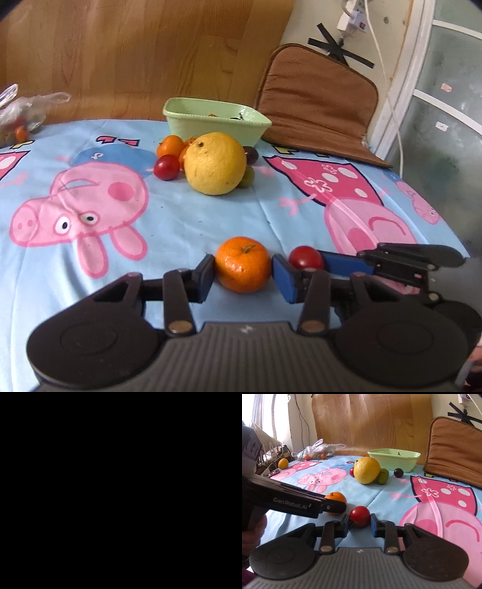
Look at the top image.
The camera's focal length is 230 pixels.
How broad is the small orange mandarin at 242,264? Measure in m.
0.036 m.

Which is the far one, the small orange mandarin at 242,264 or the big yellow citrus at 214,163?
The big yellow citrus.

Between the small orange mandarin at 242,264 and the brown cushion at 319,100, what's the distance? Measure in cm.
50.9 cm.

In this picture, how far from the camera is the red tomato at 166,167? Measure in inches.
8.9 in.

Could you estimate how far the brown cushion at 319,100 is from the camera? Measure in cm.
50.0 cm.

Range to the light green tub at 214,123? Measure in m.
0.298 m.

